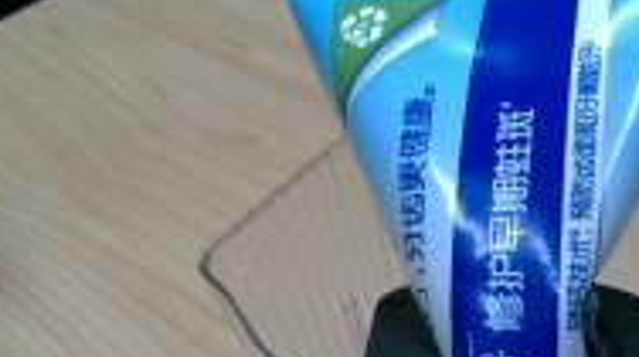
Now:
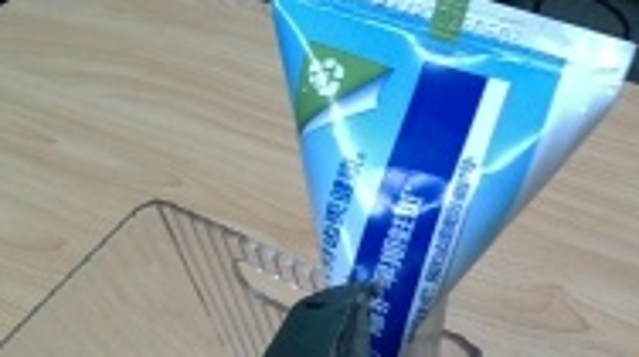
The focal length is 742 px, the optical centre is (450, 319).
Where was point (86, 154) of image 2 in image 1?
[278, 63]
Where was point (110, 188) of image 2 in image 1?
[299, 96]
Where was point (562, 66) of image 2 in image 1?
moved
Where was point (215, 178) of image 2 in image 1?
hidden
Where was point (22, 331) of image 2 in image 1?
[303, 178]
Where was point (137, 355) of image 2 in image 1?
[371, 221]
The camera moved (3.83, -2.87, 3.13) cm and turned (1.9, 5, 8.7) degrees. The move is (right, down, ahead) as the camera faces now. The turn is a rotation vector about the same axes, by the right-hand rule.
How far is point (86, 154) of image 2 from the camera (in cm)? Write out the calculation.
In image 1: (278, 63)
Lens distortion: small
With the camera's turn undone = (278, 63) rotated by (-1.9, -5, -8.7) degrees = (175, 118)
Disparity in x = 175 - 86 = 89 px
Pixels from centre = 175 - 450 = -275 px
Depth = (focal length × move right - pixels from centre × move ahead) / disparity = (742 × 3.83 - (-275) × 3.13) / 89 = (2841.86 - (-860.75)) / 89 = 3702.61 / 89 = 41.6 cm
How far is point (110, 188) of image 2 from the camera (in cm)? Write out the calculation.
In image 1: (299, 96)
Lens distortion: small
With the camera's turn undone = (299, 96) rotated by (-1.9, -5, -8.7) degrees = (201, 148)
Disparity in x = 201 - 110 = 91 px
Pixels from centre = 201 - 450 = -249 px
Depth = (focal length × move right - pixels from centre × move ahead) / disparity = (742 × 3.83 - (-249) × 3.13) / 91 = (2841.86 - (-779.37)) / 91 = 3621.23 / 91 = 39.8 cm
